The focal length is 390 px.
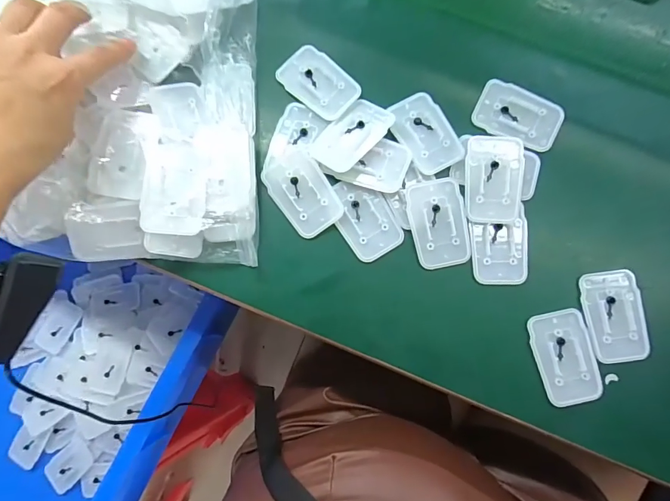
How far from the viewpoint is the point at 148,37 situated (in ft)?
1.054

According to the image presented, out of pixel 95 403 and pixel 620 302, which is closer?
pixel 620 302

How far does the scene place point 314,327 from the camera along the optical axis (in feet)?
1.043

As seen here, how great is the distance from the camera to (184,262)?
32.2 centimetres

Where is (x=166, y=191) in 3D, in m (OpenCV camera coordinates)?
(-0.129, -0.045, 0.302)

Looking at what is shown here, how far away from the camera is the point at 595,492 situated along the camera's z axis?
0.392 m

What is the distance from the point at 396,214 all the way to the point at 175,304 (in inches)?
13.74

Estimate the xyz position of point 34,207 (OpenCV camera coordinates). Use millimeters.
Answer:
(-217, -31, 286)

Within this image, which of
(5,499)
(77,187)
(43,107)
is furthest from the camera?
(5,499)

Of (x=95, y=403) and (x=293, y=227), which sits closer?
(x=293, y=227)

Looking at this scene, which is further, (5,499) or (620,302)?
(5,499)

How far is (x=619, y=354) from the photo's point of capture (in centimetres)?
30.1

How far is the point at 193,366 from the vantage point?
0.513m

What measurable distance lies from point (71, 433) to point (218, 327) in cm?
23.3

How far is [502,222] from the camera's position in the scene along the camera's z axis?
0.315 m

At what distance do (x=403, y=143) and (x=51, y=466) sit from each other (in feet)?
1.963

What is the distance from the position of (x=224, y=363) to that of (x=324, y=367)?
531 millimetres

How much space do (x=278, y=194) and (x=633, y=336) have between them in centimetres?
29.9

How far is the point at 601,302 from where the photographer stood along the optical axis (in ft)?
1.001

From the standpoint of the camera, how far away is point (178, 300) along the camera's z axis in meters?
0.528

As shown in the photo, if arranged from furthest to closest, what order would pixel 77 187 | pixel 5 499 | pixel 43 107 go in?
1. pixel 5 499
2. pixel 77 187
3. pixel 43 107

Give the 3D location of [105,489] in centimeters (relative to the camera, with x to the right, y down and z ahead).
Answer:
(-23.3, 24.3, 39.6)

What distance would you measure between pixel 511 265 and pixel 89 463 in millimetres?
564
